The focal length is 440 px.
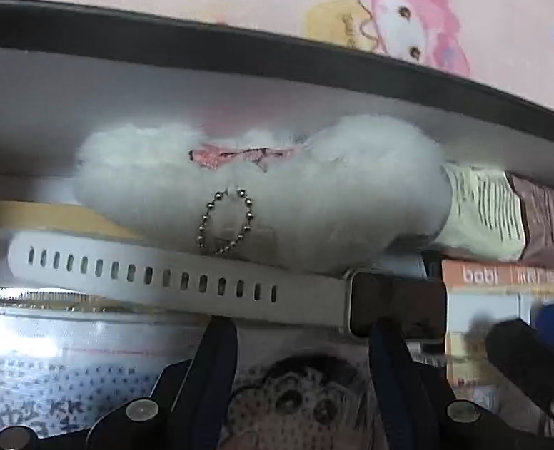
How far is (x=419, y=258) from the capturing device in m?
0.159

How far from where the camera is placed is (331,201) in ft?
0.335

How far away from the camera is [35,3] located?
66 mm

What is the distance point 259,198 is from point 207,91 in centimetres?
2.8

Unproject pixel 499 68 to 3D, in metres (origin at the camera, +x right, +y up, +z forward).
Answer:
(0.123, 0.087, 0.210)

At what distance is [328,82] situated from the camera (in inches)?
3.72

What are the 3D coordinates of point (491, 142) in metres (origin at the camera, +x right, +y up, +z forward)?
(0.068, 0.026, 0.125)

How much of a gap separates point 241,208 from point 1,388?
9.0 cm

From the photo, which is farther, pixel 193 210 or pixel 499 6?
pixel 499 6

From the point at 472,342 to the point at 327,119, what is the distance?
10.4cm

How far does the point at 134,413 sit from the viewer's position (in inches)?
3.10

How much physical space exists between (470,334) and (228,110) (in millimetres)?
121

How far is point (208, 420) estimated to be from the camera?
3.35 inches

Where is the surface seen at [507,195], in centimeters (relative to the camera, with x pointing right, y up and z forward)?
(8.6, 1.1, 14.8)

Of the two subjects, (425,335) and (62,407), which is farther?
(425,335)

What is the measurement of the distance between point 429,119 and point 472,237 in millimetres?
48

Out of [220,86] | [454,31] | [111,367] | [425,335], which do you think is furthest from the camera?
[454,31]

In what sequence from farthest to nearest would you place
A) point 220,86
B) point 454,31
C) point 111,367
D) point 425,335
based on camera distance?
point 454,31
point 425,335
point 111,367
point 220,86

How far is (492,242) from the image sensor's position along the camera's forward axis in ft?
0.463

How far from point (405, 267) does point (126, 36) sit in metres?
0.125

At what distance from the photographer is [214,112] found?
0.337ft

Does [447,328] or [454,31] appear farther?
[454,31]

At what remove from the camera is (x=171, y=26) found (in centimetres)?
7.7
